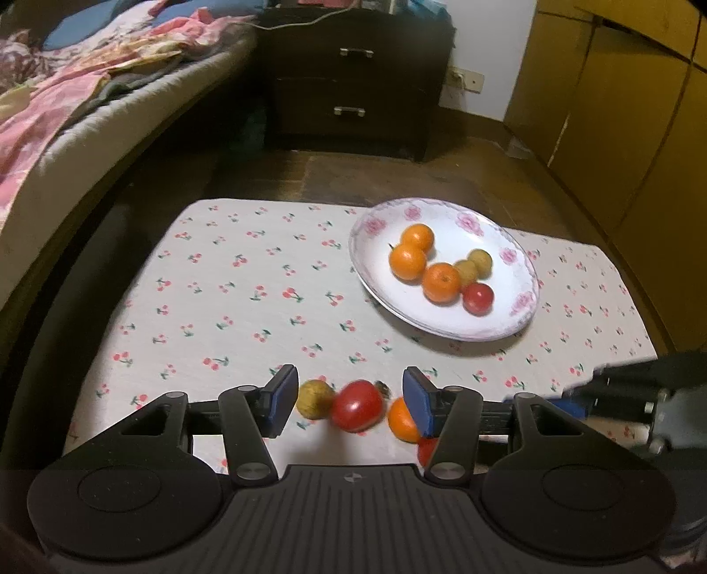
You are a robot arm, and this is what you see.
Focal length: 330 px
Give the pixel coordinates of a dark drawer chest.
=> column 354, row 80
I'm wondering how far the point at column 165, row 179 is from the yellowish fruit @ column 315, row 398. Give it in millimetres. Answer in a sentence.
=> The distance separating the yellowish fruit @ column 315, row 398 and the point at column 165, row 179 is roughly 364 mm.
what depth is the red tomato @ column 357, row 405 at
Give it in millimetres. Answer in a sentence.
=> The range from the camera to the red tomato @ column 357, row 405 is 201 mm.
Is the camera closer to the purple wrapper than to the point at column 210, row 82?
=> I can't see the purple wrapper here.
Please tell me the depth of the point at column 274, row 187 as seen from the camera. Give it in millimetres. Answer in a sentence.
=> Along the camera's viewing axis, the point at column 274, row 187 is 848 mm out.
